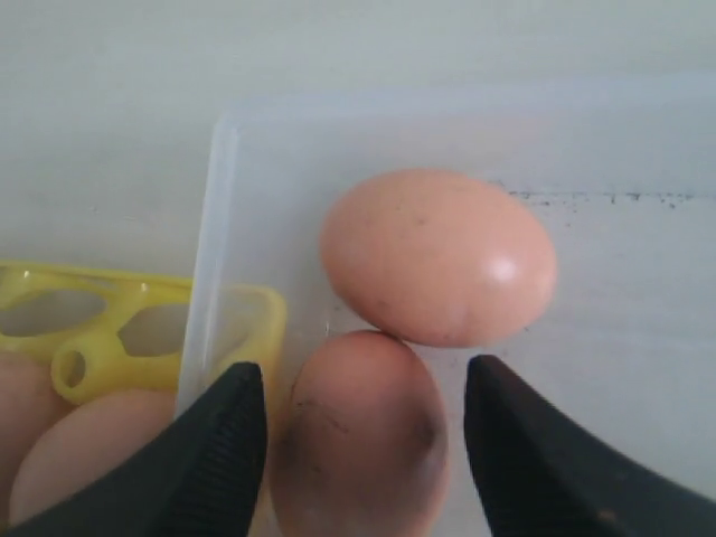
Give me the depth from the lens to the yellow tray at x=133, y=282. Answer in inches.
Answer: 6.3 in
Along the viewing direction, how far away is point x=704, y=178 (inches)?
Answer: 5.7 in
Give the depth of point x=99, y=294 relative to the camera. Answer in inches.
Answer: 6.3 in
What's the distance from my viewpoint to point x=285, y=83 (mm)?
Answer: 192 mm
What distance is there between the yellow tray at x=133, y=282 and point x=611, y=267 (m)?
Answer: 0.133 m
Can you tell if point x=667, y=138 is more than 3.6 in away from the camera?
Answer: yes
